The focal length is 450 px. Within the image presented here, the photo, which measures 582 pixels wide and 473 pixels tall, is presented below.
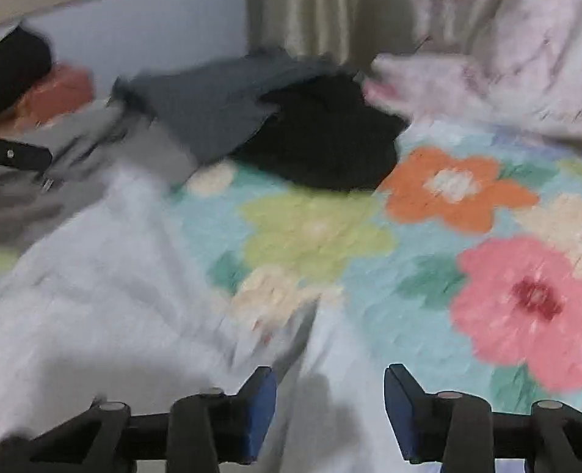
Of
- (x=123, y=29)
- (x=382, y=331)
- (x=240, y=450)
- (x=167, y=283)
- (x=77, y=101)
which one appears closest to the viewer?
(x=240, y=450)

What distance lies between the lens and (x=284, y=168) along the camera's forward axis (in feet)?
1.636

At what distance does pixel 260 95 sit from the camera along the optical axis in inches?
24.88

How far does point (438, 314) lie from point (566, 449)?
0.277 metres

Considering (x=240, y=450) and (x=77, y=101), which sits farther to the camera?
(x=77, y=101)

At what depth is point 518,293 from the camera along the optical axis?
0.343 meters

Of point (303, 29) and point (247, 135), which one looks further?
point (303, 29)

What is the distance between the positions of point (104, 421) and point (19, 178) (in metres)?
0.479

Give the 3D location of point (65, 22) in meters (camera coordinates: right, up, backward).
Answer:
(-0.547, 0.518, -0.906)

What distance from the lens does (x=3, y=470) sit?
0.181 ft

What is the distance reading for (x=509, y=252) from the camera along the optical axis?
38.6 centimetres

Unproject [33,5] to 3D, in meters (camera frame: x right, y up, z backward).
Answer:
(-0.602, 0.541, -0.824)

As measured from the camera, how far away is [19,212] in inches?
16.90

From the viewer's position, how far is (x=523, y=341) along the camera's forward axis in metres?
0.306

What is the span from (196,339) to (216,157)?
0.248 meters

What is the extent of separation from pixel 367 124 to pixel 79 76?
0.548 meters

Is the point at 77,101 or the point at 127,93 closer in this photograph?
the point at 127,93

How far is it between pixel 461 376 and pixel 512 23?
562 millimetres

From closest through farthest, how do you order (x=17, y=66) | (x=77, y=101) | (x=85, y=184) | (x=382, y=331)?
(x=382, y=331) < (x=85, y=184) < (x=17, y=66) < (x=77, y=101)

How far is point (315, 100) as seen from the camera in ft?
1.975

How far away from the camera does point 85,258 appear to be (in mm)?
394

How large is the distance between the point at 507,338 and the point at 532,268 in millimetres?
93

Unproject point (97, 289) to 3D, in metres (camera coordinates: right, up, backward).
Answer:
(-0.167, -0.043, -0.364)
